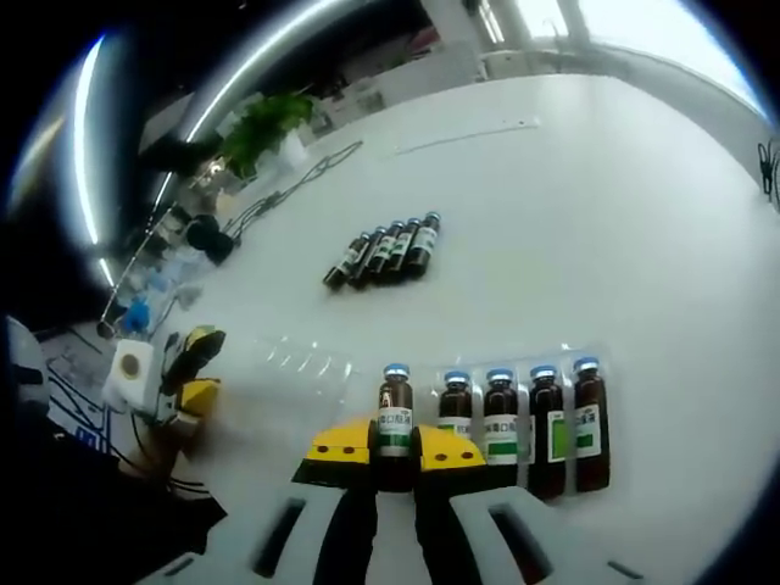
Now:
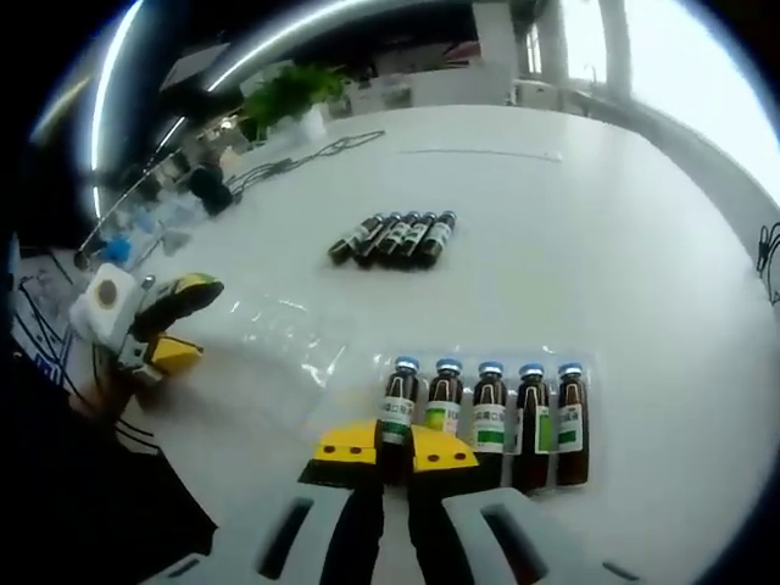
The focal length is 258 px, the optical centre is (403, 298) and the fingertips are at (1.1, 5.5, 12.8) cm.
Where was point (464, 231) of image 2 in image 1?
[450, 231]
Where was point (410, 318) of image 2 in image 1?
[408, 335]
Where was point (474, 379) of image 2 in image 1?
[483, 389]
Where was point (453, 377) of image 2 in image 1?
[462, 390]
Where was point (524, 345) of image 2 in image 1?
[532, 346]
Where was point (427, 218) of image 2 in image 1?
[411, 226]
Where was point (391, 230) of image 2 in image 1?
[378, 247]
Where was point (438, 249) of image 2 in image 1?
[425, 256]
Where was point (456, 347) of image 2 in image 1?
[458, 358]
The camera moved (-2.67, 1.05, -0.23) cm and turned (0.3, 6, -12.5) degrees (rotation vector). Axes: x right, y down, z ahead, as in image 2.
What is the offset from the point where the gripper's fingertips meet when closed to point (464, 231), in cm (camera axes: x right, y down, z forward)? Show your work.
Same point in image 1: (450, 231)
Lens distortion: small
Corrected for the turn = (450, 231) rotated by (-0.3, -6, 12.5) degrees = (436, 242)
Parallax in x = 436 - 464 = -28 px
Pixels from centre = 436 - 403 = 33 px
Depth = (focal length * move right - pixels from centre * move ahead) / parallax = (258 * (-2.67) - 33 * (-0.23)) / (-28) = (-688.86 - (-7.59)) / (-28) = -681.27 / (-28) = 24.3 cm
Right of the camera ≈ 5.9 cm
Down from the camera ≈ -6.6 cm
Offset = (right, down, depth) - fingertips = (5.9, -6.6, 24.3) - (1.1, 5.5, 12.8) = (4.8, -12.1, 11.5) cm
Is that point where the fingertips would close? no
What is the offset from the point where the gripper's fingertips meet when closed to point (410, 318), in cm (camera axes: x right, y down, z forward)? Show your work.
Same point in image 1: (408, 335)
Lens distortion: small
Corrected for the turn = (408, 335) rotated by (-0.3, -6, 12.5) degrees = (373, 334)
Parallax in x = 373 - 410 = -37 px
Pixels from centre = 373 - 403 = -30 px
Depth = (focal length * move right - pixels from centre * move ahead) / parallax = (258 * (-2.67) - (-30) * (-0.23)) / (-37) = (-688.86 - 6.9) / (-37) = -695.76 / (-37) = 18.8 cm
Right of the camera = (x - centre x) * depth / focal length = (410 - 403) * 18.8 / 258 = 0.5 cm
Down from the camera = (y - centre y) * depth / focal length = (318 - 298) * 18.8 / 258 = 1.5 cm
Offset = (right, down, depth) - fingertips = (0.5, 1.5, 18.8) - (1.1, 5.5, 12.8) = (-0.6, -4.0, 6.0) cm
Is that point where the fingertips would close? no
